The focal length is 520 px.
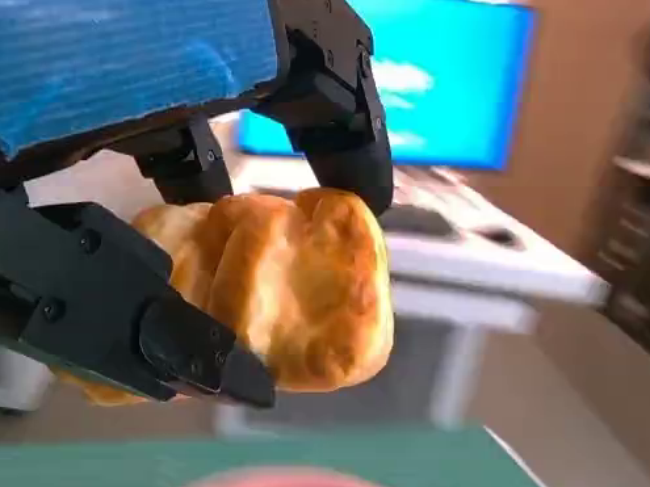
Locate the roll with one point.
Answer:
(279, 288)

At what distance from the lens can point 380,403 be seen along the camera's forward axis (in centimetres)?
132.4

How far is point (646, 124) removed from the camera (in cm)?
253.1

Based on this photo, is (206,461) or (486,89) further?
(486,89)

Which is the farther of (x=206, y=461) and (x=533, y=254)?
(x=533, y=254)

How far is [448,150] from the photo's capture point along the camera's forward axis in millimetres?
1049

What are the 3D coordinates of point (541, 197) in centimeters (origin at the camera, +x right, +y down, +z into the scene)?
(109.3, -23.5, 267.4)

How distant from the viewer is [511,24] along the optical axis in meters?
0.99

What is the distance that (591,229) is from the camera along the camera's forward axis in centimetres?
272.7

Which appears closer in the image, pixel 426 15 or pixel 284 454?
pixel 284 454

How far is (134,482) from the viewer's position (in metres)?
0.39

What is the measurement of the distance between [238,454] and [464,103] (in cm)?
81.5

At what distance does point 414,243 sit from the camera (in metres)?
0.98

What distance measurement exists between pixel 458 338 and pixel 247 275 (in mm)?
1246

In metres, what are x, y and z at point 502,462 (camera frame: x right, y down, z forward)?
(0.169, 0.210, 0.507)

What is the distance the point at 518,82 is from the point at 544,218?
1.85 m

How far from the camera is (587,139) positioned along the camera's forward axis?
256.8 centimetres

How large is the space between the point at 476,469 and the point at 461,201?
93.9 centimetres
